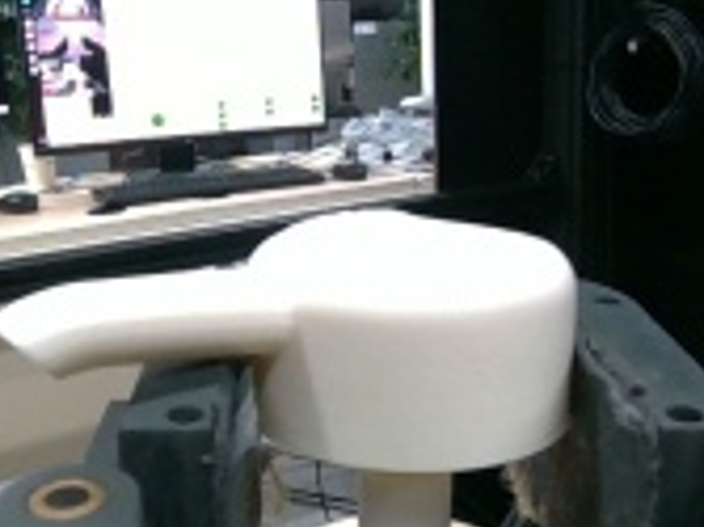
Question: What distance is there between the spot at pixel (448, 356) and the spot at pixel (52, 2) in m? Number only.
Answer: 1.75

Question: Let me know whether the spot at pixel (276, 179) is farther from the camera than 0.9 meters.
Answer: Yes

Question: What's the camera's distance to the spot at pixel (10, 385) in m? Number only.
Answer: 1.51

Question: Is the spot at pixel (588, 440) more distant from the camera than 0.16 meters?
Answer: No

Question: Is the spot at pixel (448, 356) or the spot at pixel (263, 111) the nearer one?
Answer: spot at pixel (448, 356)

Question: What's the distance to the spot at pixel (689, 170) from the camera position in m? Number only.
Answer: 1.27

